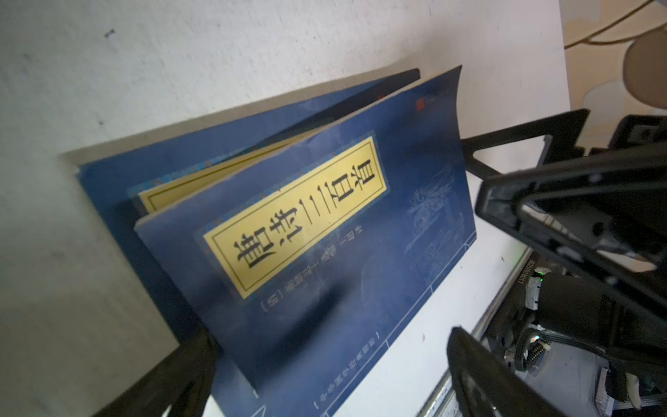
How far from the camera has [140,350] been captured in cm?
9.4

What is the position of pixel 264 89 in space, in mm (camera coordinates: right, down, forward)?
(-33, -55, 114)

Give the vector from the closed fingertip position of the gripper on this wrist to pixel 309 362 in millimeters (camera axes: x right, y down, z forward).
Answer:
(-11, 18, 15)

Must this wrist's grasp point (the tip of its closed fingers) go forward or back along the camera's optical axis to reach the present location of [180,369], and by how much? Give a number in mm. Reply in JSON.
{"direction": "back", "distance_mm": 24}

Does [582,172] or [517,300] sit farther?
[517,300]

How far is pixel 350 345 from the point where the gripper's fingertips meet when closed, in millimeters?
32

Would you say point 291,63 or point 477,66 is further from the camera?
point 477,66

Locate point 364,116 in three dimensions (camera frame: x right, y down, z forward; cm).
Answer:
(1.5, -4.1, 11.1)

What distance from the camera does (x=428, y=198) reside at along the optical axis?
0.468 feet

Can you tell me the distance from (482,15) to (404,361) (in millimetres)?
297

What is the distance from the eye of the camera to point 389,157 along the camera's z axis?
0.122 metres

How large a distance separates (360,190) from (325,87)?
6.1 centimetres

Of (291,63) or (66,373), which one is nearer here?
(66,373)

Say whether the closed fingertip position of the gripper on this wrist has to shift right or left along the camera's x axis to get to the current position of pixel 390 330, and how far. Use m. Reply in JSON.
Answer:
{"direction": "right", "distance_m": 0.034}

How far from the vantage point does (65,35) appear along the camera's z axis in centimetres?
8.0

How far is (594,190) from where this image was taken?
8.8cm

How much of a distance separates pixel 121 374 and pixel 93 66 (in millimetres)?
109

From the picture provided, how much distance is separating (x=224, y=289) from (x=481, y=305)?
0.253m

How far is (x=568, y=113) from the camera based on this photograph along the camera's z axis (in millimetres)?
159

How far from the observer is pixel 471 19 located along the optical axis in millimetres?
211

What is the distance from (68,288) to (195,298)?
46mm

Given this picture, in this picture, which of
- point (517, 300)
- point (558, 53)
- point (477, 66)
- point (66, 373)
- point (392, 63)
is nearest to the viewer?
point (66, 373)

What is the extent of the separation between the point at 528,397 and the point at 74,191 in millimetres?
154

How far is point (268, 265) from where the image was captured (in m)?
0.094

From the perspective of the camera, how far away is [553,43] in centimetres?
31.6

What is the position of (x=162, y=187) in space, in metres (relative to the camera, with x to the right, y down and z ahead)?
(-0.068, -0.008, 0.094)

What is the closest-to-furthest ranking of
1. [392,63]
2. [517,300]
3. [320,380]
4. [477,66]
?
[320,380]
[392,63]
[477,66]
[517,300]
